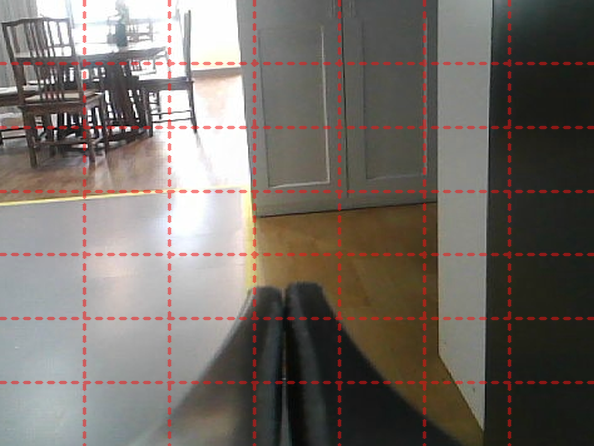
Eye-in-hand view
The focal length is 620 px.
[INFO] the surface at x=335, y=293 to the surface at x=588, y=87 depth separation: 4.5 ft.
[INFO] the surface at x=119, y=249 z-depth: 8.9 ft.
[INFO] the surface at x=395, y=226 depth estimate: 8.8 ft.
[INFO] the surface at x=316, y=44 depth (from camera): 8.7 ft.
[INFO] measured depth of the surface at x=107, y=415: 5.5 ft.
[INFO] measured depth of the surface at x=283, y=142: 9.2 ft.
